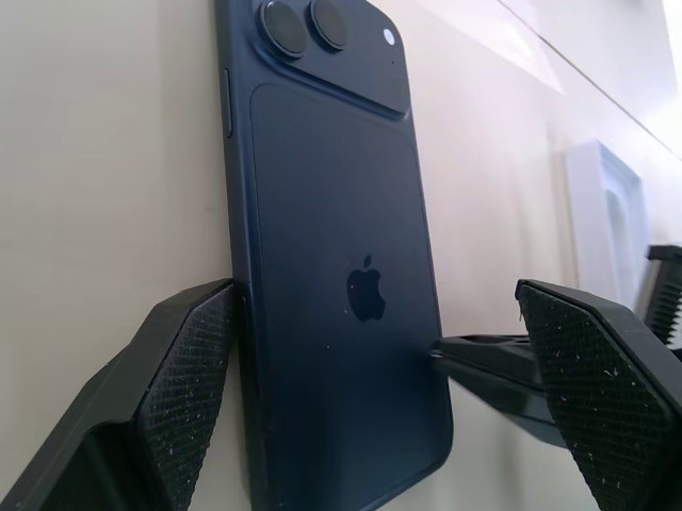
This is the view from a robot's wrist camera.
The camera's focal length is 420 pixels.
The actual distance between the phone located at (330, 267) and point (232, 426) is close to 0.05 meters.
Of point (12, 411) and the phone located at (330, 267), the camera is farther from the phone located at (330, 267).
The distance between the lens and point (232, 426) is 0.10 meters.
Measured point to point, point (318, 233) and point (348, 338) are 0.03 meters apart.
The Euclidean distance from point (46, 225) to point (12, 411) measures 0.04 meters.
Depth-wise, point (412, 136) exceeds point (249, 369) by 0.06 meters.
